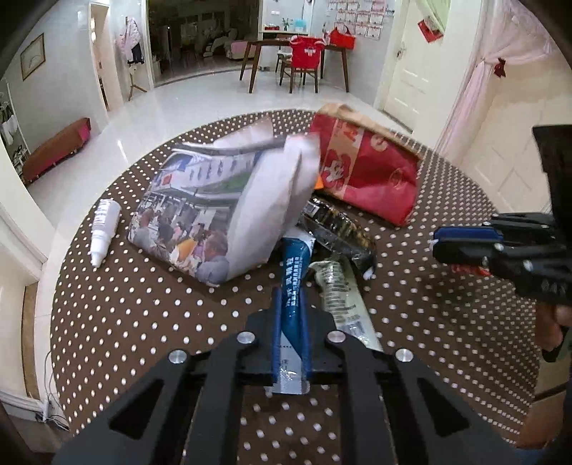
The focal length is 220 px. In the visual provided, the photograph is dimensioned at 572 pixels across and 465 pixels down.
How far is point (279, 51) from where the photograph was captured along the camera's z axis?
2.82 m

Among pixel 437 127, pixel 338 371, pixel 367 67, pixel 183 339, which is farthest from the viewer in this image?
pixel 367 67

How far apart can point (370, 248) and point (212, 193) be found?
0.379ft

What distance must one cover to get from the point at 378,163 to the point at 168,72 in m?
5.47

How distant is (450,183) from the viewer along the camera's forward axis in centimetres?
24.2

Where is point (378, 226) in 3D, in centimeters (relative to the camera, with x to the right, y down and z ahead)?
(7.9, -1.1, 18.3)

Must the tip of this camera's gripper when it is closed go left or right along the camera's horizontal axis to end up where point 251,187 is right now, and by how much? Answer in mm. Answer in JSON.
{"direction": "left", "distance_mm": 23}

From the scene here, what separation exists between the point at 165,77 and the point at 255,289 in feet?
16.82

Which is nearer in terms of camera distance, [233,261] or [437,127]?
[233,261]

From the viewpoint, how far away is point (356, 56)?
2.25m

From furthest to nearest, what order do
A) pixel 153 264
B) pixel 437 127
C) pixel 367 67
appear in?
pixel 367 67 → pixel 437 127 → pixel 153 264

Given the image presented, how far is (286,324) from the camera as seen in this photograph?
0.10 meters

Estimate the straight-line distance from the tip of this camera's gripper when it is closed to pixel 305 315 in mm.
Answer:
38

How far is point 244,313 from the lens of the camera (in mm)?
136

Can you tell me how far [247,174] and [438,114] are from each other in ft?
6.54

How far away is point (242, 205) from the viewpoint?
13.1 centimetres

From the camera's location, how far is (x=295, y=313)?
100mm

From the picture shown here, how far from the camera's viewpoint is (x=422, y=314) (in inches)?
5.44

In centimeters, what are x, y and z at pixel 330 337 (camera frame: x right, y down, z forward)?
(1.5, 3.7, 7.6)

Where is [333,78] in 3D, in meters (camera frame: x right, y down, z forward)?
(0.734, -2.710, 2.936)

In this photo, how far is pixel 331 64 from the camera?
109.34 inches

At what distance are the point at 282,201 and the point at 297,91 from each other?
316.7cm

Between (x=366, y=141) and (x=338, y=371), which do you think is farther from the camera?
(x=366, y=141)

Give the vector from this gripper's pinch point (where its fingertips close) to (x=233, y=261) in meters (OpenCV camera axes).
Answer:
(-0.034, -0.021, 0.000)

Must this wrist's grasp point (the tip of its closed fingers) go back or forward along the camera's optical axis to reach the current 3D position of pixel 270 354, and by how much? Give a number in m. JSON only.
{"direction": "back", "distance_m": 0.060}

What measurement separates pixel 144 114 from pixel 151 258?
3102mm

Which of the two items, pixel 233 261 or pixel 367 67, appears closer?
pixel 233 261
